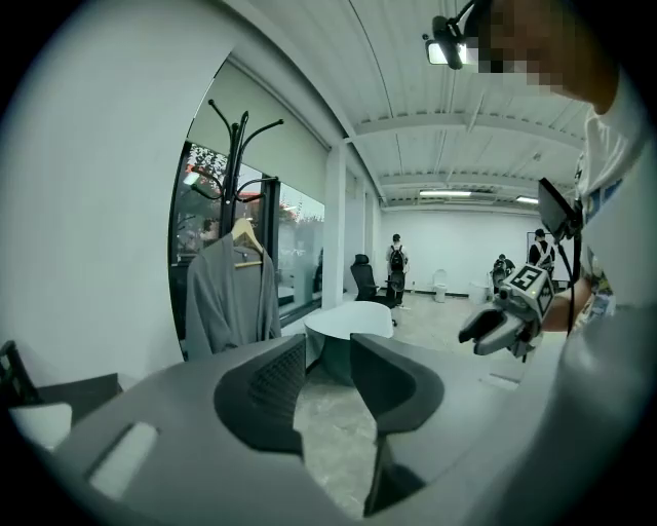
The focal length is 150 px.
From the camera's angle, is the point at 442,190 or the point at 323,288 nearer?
the point at 323,288

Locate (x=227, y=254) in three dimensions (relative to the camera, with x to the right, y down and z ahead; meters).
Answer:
(-0.283, -0.016, 0.390)

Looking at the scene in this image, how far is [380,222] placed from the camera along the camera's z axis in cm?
453.5

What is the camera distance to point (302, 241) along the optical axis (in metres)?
1.697

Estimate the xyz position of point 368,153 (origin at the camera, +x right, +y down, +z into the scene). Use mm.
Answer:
(703, -1866, 2338)

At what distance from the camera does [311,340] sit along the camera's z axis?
1.061 m

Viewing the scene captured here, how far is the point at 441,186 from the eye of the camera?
285.2cm

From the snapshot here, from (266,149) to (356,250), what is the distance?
7.154 ft

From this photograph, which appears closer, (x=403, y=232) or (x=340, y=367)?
(x=340, y=367)

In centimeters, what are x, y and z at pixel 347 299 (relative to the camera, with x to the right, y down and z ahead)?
(31.4, 62.9, 240.0)

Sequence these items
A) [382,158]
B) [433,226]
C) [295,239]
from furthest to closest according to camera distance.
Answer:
1. [433,226]
2. [382,158]
3. [295,239]

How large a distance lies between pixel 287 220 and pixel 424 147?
252.8 cm

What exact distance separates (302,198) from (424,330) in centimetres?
261.6

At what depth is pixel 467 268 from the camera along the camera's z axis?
140.89 inches

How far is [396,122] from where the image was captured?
1453 millimetres

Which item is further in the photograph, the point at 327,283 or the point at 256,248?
the point at 327,283

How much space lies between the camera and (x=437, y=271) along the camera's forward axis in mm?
3712

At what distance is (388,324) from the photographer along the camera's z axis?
4.105 ft

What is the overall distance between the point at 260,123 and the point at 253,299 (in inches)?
50.10

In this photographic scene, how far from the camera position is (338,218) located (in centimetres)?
181.6

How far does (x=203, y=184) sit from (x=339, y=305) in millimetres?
1821

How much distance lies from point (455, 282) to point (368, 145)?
430.8cm

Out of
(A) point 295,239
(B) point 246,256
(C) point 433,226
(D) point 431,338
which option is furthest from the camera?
(C) point 433,226
